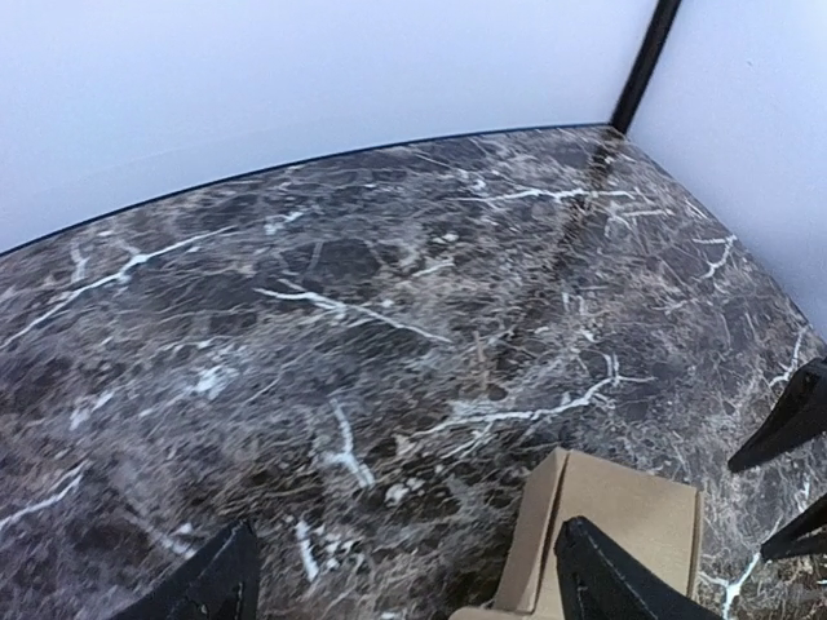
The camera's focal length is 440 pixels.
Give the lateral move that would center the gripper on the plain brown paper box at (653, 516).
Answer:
Right by 14.9 centimetres.
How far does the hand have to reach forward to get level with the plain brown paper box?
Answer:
8.9 centimetres.
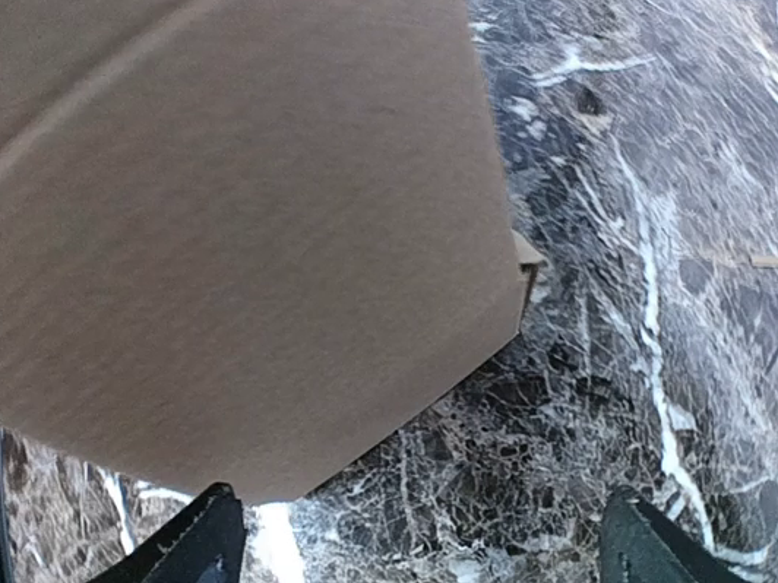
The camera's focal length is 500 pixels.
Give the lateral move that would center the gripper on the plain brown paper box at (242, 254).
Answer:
Left by 2.5 centimetres.
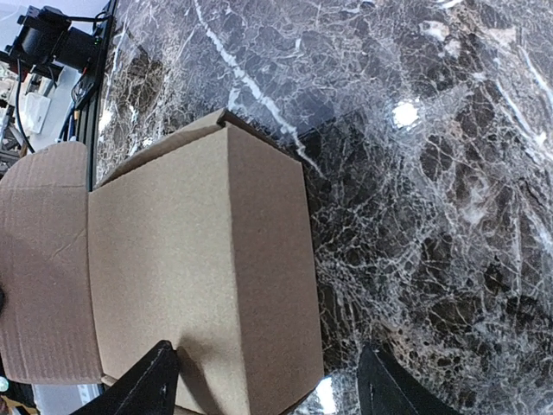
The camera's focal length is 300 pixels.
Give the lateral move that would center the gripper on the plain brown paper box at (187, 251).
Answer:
Left by 2.9 centimetres.
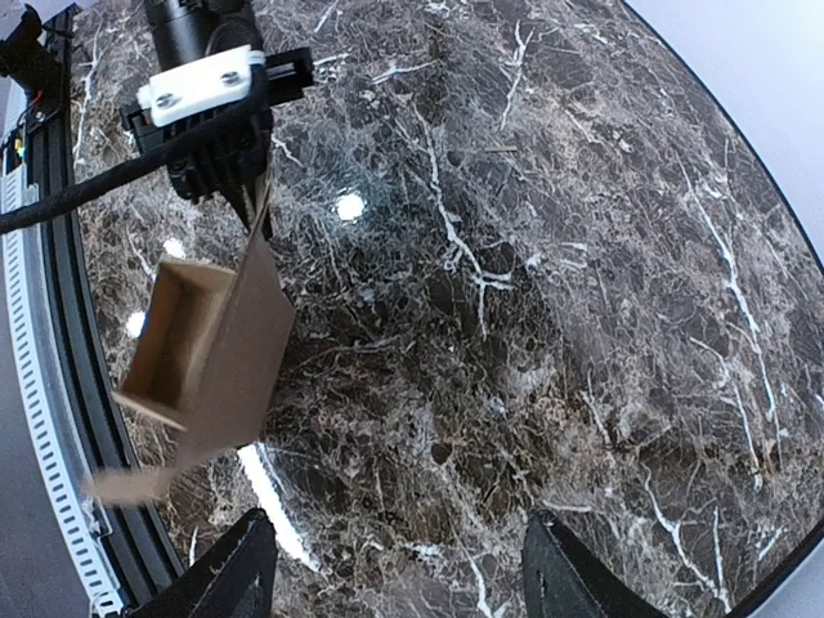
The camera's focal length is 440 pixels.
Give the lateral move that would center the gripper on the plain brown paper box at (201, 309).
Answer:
Left by 16.5 centimetres.
